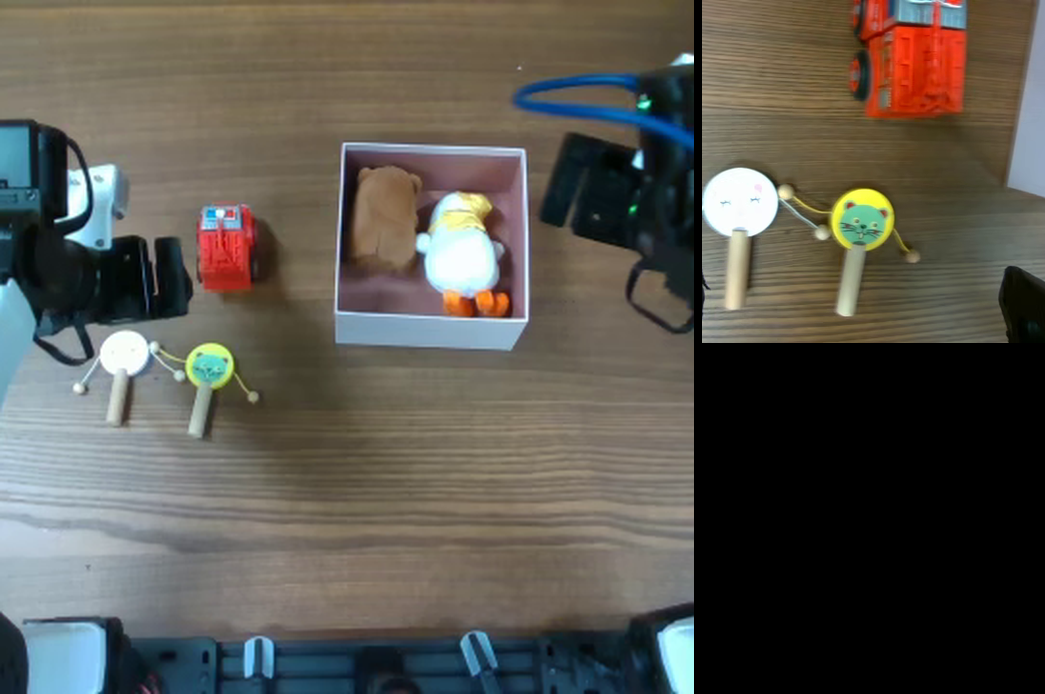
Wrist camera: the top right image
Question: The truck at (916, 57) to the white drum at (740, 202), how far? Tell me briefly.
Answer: ~0.149 m

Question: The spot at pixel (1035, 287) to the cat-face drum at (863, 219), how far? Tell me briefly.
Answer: ~0.167 m

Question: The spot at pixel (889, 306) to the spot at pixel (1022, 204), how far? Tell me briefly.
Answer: ~0.153 m

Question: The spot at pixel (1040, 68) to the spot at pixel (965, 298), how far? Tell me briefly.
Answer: ~0.210 m

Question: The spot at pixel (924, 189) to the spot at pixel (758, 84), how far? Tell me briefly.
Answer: ~0.153 m

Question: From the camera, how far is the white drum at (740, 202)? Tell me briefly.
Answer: Its depth is about 0.210 m.

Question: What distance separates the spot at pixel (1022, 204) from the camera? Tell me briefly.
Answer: Approximately 0.293 m.

